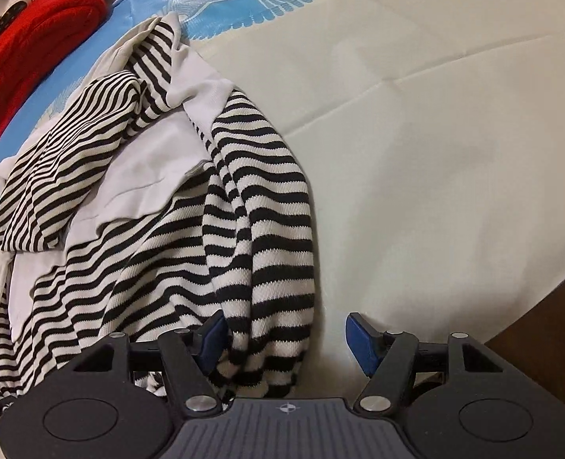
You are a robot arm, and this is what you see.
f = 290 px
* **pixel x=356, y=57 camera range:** 0.23 metres
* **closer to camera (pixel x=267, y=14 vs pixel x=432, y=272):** pixel x=432, y=272
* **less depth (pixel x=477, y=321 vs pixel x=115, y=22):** pixel x=477, y=321
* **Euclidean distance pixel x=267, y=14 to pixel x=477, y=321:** 0.38 metres
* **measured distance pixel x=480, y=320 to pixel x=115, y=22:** 0.89 metres
